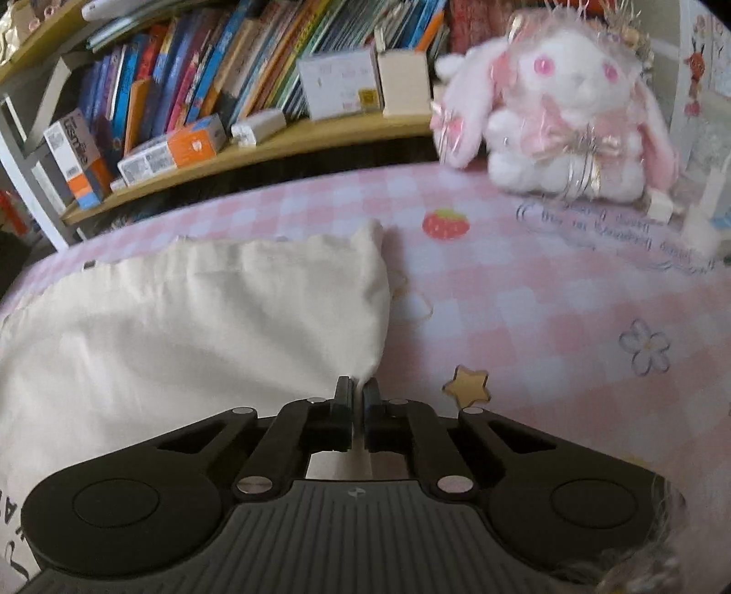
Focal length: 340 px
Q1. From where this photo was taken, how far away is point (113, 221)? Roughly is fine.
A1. Looks like 43 centimeters.

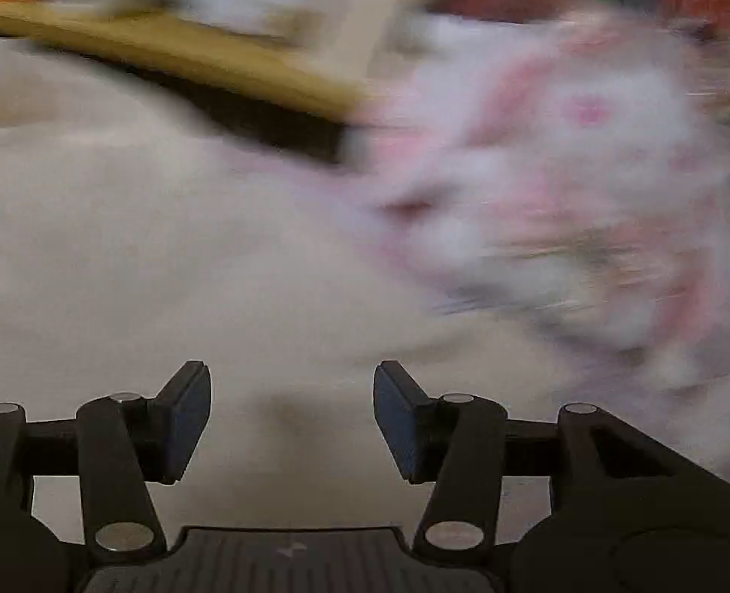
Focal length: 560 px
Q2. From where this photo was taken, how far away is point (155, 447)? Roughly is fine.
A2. Looks like 9 centimeters.

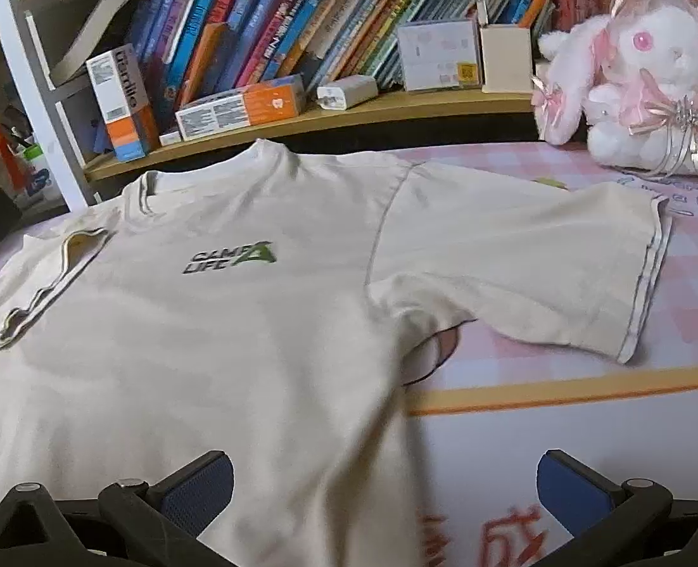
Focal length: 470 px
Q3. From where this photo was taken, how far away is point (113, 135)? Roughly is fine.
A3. Looks like 52 centimeters.

